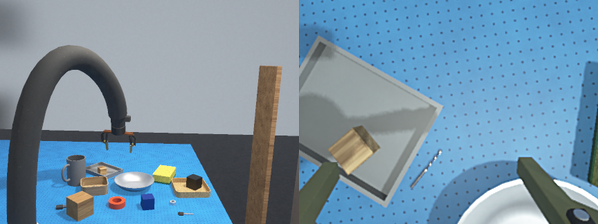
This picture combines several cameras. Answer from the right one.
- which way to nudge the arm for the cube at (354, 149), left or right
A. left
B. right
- A. left
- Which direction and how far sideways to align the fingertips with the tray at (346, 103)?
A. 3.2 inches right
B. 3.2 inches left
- B. 3.2 inches left
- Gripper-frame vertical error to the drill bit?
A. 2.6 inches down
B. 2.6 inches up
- A. 2.6 inches down
